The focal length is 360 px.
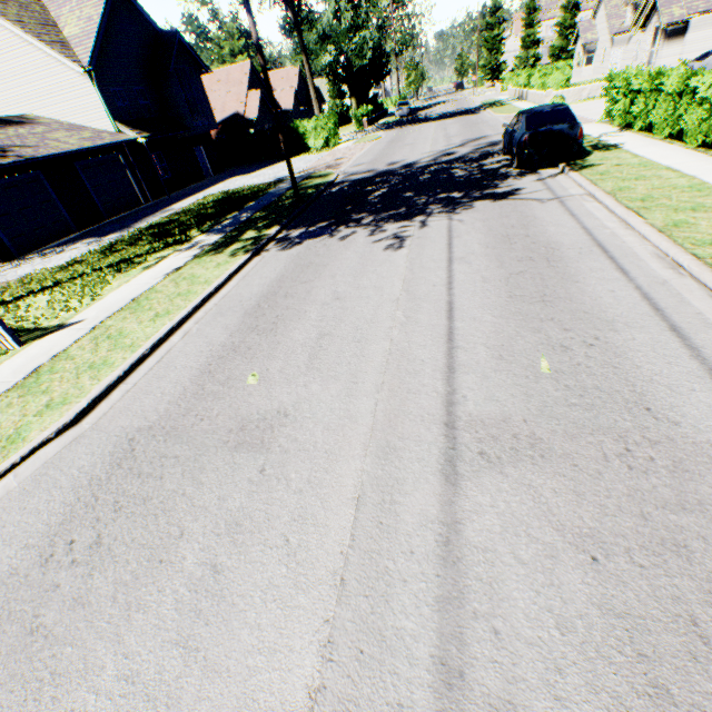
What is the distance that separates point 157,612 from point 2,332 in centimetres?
768

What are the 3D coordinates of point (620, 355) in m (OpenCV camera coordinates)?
(3.15, -0.01, 4.25)

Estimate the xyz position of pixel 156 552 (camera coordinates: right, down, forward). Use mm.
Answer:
(-1835, 1804, 3271)

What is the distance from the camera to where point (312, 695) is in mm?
2277

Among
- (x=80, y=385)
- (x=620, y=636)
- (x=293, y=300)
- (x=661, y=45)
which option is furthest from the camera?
(x=661, y=45)

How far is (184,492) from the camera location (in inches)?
149

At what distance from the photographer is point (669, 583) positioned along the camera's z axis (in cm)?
241

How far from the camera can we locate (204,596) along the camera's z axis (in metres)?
2.88

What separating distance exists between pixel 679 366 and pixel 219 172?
34.4 metres

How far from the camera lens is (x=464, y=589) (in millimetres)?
2598

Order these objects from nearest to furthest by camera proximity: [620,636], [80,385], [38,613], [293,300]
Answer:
1. [620,636]
2. [38,613]
3. [80,385]
4. [293,300]

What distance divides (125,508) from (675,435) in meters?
5.47

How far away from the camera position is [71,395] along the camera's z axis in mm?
5586

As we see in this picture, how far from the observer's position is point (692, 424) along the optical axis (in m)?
3.35

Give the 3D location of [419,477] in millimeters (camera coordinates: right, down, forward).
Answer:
(612, 1165, 3404)

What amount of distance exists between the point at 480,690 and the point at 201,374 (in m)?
4.99

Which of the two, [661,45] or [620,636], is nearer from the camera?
[620,636]

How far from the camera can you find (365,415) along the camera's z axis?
4199 millimetres

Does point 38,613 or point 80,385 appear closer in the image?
point 38,613

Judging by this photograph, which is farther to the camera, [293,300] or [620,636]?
[293,300]

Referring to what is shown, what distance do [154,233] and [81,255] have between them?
2812mm

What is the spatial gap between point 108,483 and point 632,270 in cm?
799

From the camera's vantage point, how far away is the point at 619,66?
35.9 meters
